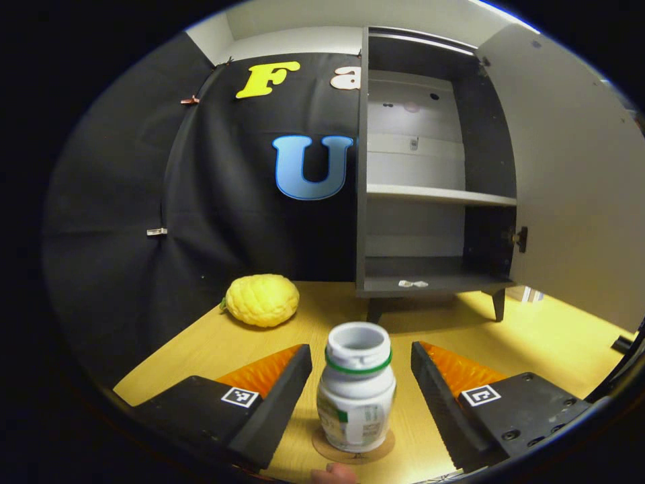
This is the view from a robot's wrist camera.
Find which of point (404, 91) and point (469, 323) lies farther from the camera.
Point (404, 91) is the farther one.

What distance separates point (279, 160) from the camera, in mm?
748 millimetres.

Point (296, 330) closer than point (263, 204)? (Y/N)
Y

Distance of point (315, 248) from the lens, in mm?
786 millimetres.

Please estimate how far point (296, 330) lies from point (206, 261). (Unit: mm)
Somewhere around 570 millimetres.

